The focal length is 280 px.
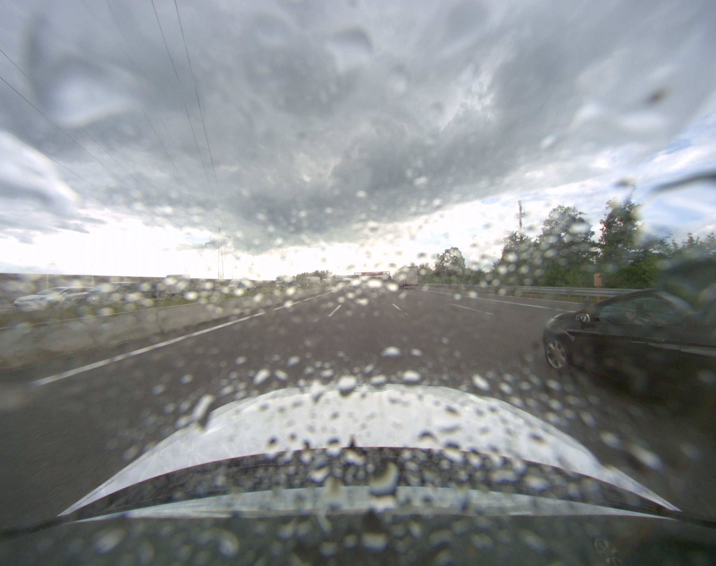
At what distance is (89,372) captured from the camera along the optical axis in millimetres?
5029

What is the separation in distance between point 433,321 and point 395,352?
15.1 feet

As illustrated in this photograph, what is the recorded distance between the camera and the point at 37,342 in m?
5.59

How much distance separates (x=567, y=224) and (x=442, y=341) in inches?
1831

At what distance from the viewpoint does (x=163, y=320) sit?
905 centimetres

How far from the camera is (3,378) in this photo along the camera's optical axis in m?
4.76

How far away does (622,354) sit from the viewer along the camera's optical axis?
11.0 feet

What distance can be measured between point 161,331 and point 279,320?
394cm

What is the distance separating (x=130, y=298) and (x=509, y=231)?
55.7 m

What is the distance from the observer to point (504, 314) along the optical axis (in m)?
11.9

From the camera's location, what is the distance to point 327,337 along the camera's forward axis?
7.62 meters

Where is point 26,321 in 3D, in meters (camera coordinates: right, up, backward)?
(-7.46, -0.86, -6.26)

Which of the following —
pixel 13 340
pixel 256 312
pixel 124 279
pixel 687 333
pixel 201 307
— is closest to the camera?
pixel 687 333

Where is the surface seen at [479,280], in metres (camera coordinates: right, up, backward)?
(21.35, 0.51, -48.55)

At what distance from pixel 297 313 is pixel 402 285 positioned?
1487 inches

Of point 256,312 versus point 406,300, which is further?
point 406,300

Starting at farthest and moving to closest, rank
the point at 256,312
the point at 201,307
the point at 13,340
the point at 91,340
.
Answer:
the point at 256,312
the point at 201,307
the point at 91,340
the point at 13,340

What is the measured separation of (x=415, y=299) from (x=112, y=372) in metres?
19.1

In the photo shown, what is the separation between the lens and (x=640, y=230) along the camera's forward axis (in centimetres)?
2770

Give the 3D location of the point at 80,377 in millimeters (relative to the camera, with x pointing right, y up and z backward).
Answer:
(-4747, -1599, -4770)

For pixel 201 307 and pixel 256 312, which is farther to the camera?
pixel 256 312

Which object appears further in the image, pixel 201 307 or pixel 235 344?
pixel 201 307

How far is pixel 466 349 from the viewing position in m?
5.96
